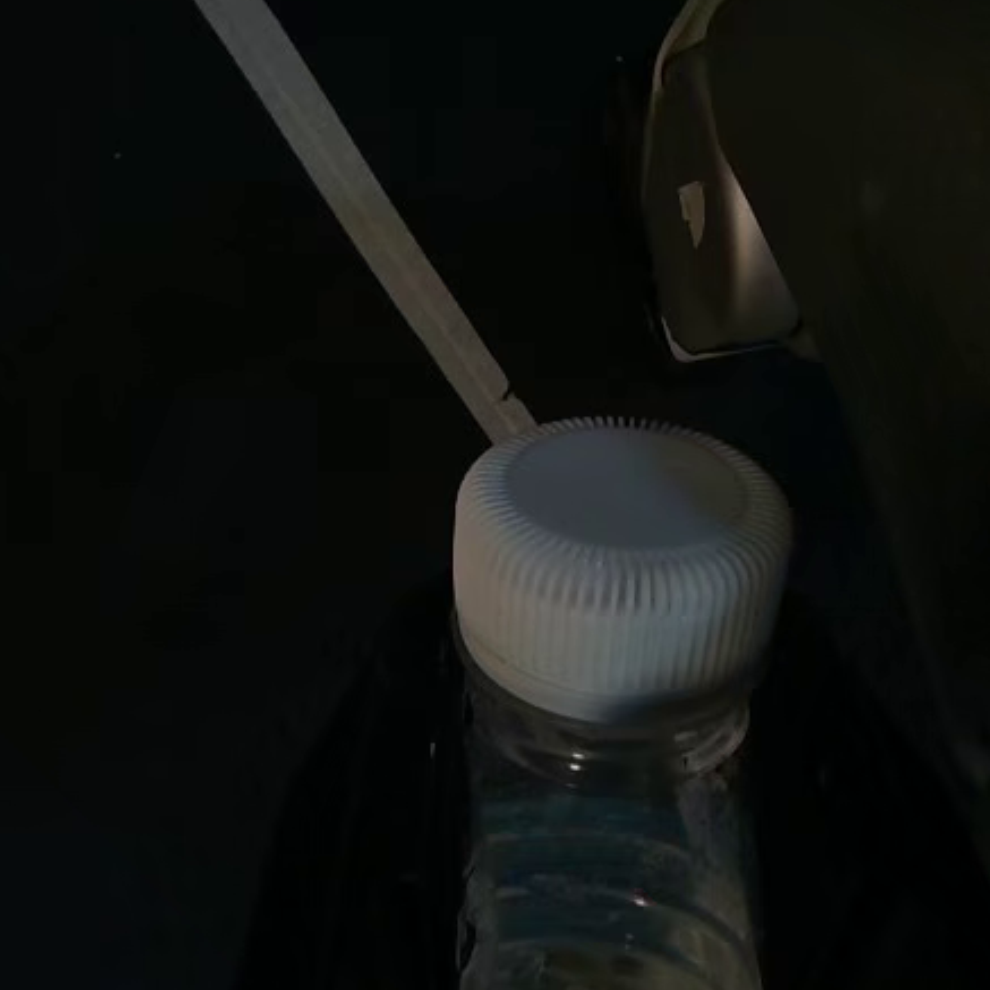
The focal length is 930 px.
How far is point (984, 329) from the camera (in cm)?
9.0
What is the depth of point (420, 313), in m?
0.396
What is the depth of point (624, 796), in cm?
7.3
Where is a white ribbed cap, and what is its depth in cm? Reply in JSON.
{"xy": [621, 551], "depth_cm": 7.0}
